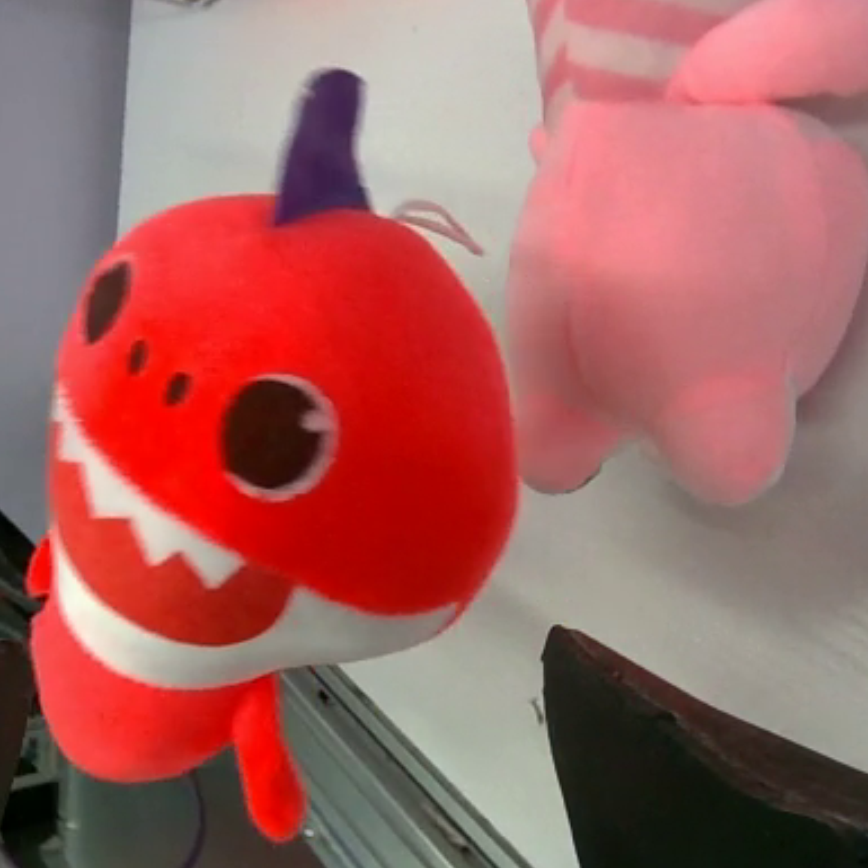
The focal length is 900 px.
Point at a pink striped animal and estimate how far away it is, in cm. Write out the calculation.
Location: (695, 231)
Endpoints: (519, 227), (867, 251)
Apparent size = sqrt((867 - 519)^2 + (251 - 227)^2) = 349 px
Real size: about 9.7 cm
Distance from the camera = focal length * real size / apparent size = 900 * 9.7 / 349 = 25.0 cm
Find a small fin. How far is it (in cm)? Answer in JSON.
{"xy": [269, 772], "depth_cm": 21.2}
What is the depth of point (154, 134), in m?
0.679
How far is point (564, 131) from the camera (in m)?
0.261
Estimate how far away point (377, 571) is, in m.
0.172
